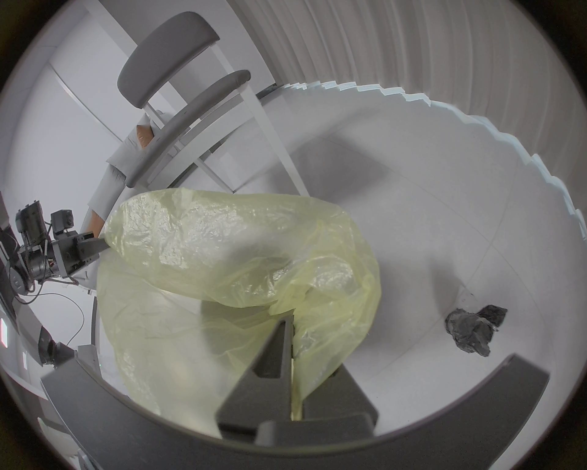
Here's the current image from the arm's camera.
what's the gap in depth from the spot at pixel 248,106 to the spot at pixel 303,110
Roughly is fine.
75 centimeters
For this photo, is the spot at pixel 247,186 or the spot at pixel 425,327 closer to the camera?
the spot at pixel 425,327
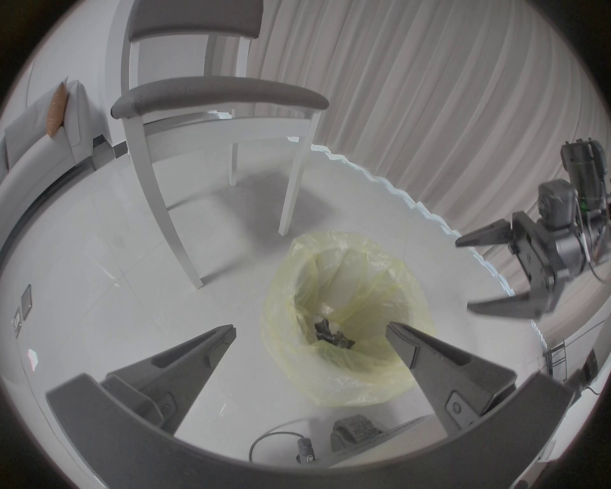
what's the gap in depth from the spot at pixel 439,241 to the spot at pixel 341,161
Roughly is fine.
33 centimeters
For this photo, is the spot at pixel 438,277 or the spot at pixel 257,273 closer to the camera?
the spot at pixel 257,273
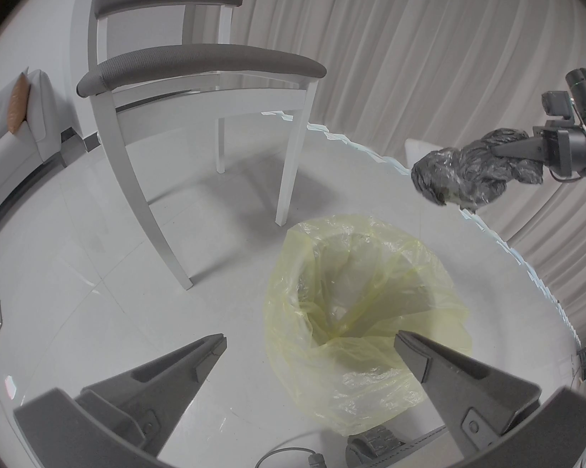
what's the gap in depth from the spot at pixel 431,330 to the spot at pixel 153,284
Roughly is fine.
21 centimeters
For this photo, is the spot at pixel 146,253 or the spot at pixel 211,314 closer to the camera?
the spot at pixel 211,314
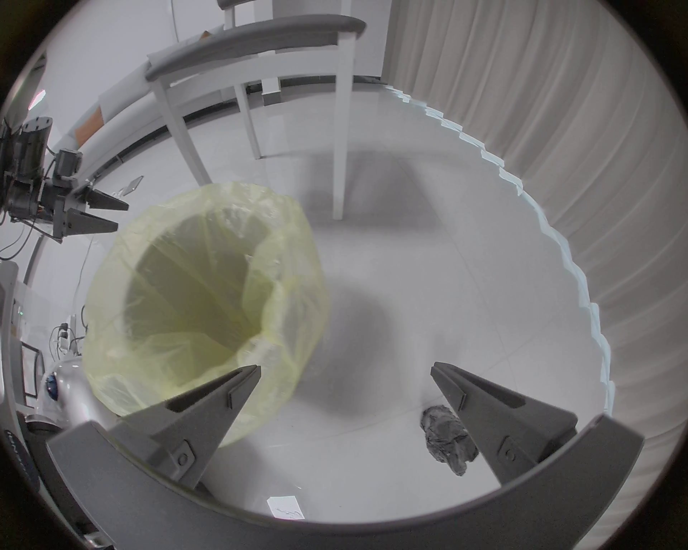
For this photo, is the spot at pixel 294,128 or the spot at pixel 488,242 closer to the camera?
the spot at pixel 488,242
